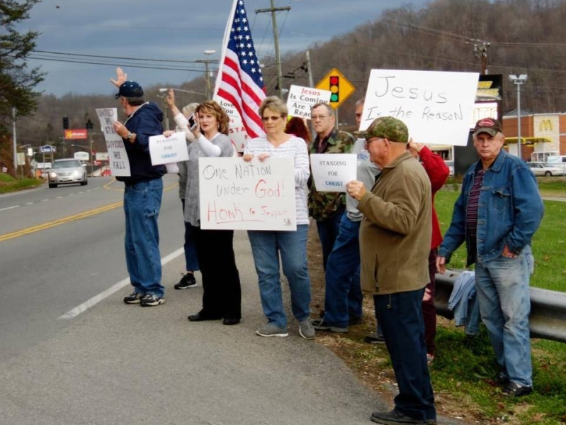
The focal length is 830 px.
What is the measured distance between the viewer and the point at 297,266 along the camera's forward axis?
24.2 feet

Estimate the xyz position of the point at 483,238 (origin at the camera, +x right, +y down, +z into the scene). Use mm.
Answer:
(1495, 190, 6164)

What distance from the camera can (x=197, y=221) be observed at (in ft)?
26.7

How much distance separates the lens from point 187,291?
9.85m

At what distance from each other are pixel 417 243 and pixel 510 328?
1362 mm

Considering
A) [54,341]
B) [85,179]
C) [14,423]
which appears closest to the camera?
[14,423]

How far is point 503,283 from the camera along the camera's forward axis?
240 inches

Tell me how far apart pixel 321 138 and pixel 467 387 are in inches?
110

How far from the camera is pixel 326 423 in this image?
534cm

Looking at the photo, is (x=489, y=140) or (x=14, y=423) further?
(x=489, y=140)

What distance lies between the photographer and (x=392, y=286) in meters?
5.25

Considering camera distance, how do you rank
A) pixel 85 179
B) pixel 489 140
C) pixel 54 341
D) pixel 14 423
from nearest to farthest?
1. pixel 14 423
2. pixel 489 140
3. pixel 54 341
4. pixel 85 179

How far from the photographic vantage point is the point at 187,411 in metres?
5.46

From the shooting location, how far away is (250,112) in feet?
32.2

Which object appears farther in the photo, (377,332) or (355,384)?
(377,332)

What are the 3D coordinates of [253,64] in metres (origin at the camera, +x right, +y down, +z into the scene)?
(-0.35, -1.76, 9.82)

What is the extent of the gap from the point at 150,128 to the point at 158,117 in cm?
23

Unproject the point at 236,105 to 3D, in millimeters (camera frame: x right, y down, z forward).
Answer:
(-537, -1248, 9641)

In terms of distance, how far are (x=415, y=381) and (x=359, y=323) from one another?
301 cm

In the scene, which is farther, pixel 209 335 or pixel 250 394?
pixel 209 335

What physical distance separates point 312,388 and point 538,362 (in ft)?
7.04

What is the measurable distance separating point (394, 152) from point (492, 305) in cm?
173

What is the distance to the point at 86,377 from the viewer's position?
6184 millimetres
